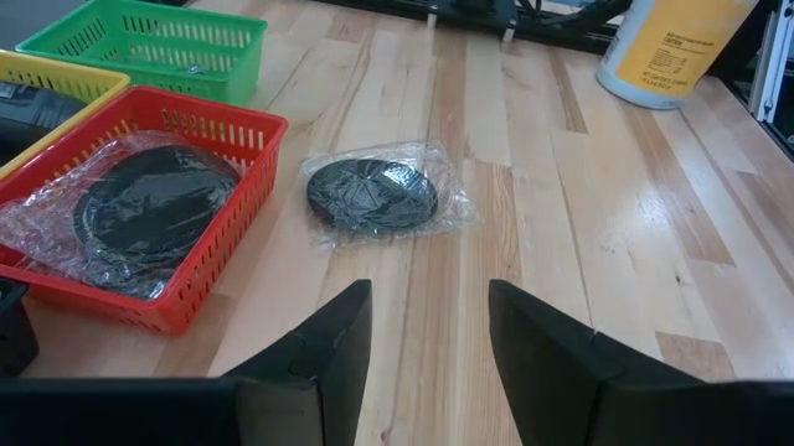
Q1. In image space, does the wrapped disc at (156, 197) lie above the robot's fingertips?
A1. Yep.

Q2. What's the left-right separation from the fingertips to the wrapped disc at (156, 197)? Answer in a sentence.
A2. The side-to-side move that centers the gripper on the wrapped disc at (156, 197) is 6.2 inches to the left.

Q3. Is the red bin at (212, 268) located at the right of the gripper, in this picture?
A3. Nope

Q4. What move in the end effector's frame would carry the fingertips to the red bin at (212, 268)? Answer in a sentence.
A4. It's 4.5 inches to the left, 1.7 inches down and 4.2 inches forward in the gripper's frame.

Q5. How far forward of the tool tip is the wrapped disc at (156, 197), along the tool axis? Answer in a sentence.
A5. Measured along the approach axis, the fingertips are short of the wrapped disc at (156, 197) by 5.4 inches.

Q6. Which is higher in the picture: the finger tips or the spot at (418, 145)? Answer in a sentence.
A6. In the picture, the spot at (418, 145) appears higher than the finger tips.

